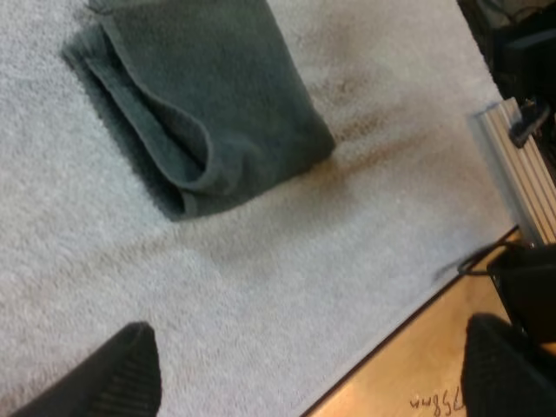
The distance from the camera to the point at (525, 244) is 55 cm.
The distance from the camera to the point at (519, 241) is 56 cm.
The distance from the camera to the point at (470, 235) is 51 cm.
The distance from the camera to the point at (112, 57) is 32 cm.
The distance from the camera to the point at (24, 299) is 27 cm.
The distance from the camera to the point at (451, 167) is 52 cm.
